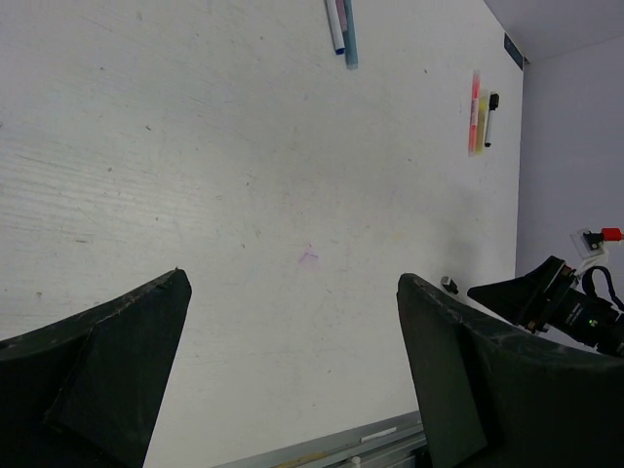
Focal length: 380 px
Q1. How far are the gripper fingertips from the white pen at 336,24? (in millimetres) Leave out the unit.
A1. 363

